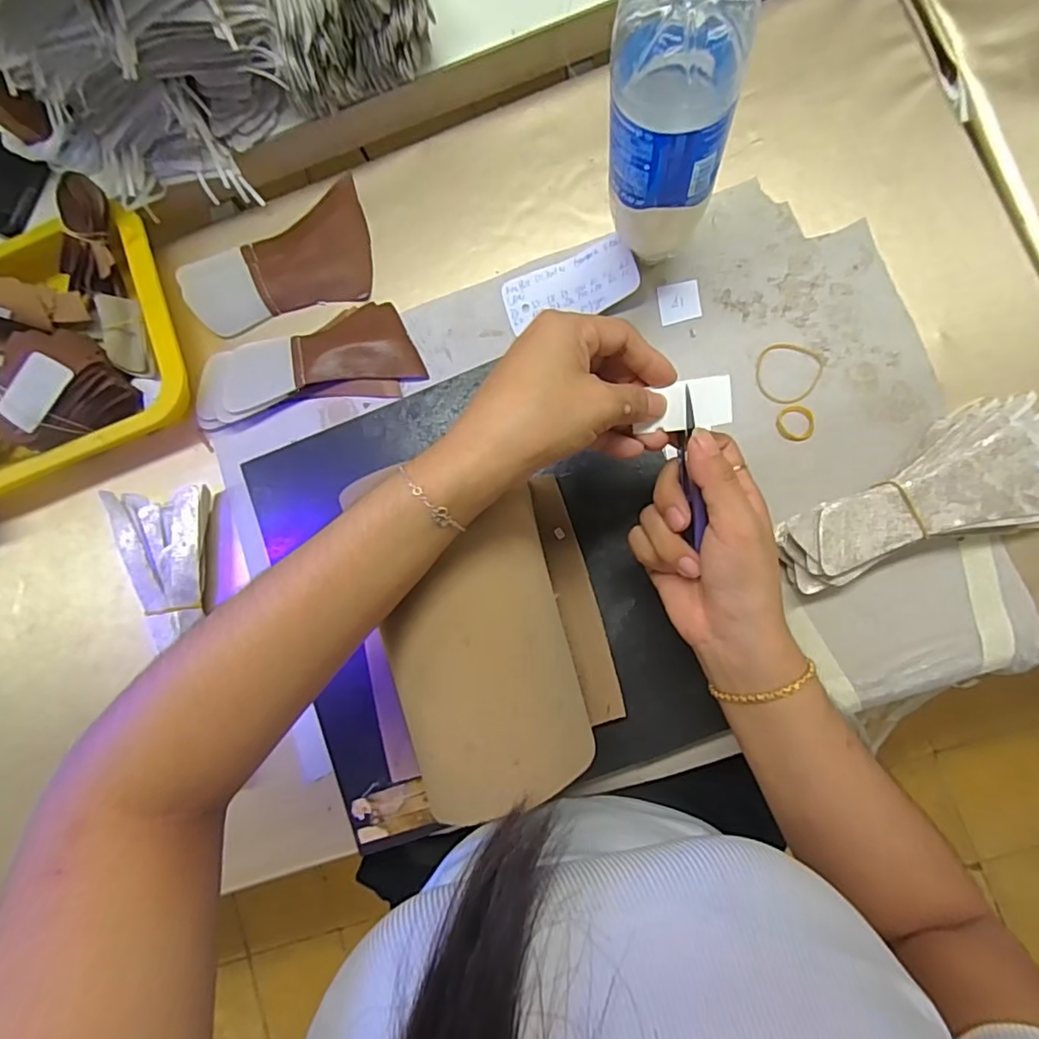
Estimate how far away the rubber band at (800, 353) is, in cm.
41.9
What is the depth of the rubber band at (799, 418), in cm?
41.7
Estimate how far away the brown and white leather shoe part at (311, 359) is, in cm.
46.3
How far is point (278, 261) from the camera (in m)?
0.464
